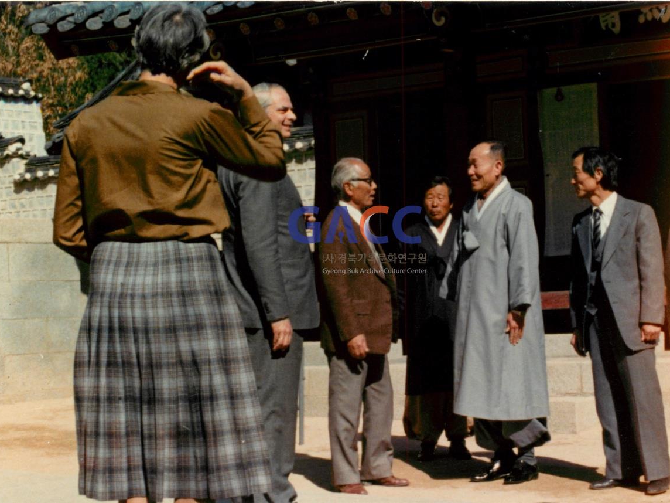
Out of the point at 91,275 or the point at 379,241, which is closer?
the point at 91,275

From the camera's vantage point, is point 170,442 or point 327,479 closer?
point 170,442

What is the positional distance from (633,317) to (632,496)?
100 cm

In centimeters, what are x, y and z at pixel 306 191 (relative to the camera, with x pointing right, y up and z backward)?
(-37, 77, -1287)

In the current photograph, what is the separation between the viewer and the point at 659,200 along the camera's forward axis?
31.2 feet

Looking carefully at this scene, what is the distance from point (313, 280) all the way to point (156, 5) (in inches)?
77.9

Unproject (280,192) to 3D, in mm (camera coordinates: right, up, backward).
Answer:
(-268, 292, -4934)

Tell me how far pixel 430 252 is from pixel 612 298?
179 cm

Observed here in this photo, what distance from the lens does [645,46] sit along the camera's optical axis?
29.6 feet

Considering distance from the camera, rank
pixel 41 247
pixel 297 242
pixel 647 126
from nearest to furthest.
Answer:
pixel 297 242 → pixel 647 126 → pixel 41 247

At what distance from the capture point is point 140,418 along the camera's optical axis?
3327 millimetres

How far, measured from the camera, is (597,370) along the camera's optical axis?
5.88m

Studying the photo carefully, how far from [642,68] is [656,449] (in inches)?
184

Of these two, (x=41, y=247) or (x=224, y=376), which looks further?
(x=41, y=247)

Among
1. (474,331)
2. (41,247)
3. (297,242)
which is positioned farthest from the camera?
(41,247)

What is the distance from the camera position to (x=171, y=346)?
3301 mm

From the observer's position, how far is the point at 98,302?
3.36m

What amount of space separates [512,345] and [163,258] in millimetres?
3075

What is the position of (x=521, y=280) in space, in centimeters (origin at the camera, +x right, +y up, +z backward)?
(109, -17, -582)

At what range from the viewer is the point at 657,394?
5.68 m

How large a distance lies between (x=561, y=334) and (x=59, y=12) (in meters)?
5.98

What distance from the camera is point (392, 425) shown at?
862 centimetres

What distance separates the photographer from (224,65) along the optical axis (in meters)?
3.35
